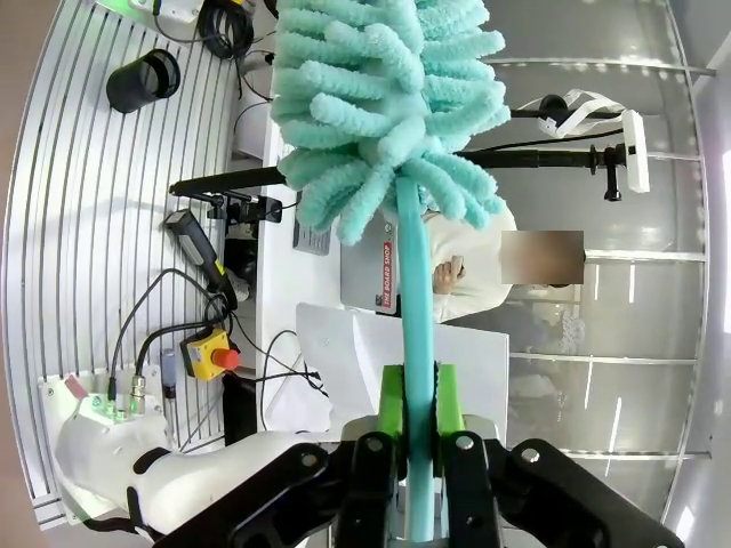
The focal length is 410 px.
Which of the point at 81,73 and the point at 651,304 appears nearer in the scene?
the point at 81,73

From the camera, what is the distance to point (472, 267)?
164.2cm

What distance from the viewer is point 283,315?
85.7 cm

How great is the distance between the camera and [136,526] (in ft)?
1.29

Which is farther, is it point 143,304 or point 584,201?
point 584,201

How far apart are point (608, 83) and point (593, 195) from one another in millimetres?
781

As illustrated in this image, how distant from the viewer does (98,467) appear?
432mm

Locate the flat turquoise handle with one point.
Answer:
(411, 331)

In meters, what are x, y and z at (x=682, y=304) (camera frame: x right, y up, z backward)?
(1.917, -0.146, -2.000)

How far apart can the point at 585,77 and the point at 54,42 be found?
109.92 inches

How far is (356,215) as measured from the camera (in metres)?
0.13

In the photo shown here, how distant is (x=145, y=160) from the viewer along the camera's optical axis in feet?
2.05

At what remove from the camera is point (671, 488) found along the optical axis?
1951 mm

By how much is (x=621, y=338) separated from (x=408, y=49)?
260.3 cm

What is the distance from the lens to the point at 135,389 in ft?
1.80

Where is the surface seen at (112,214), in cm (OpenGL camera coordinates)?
(-40.5, 10.5, -57.0)

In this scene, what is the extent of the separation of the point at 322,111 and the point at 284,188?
757mm

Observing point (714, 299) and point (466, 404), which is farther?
point (714, 299)
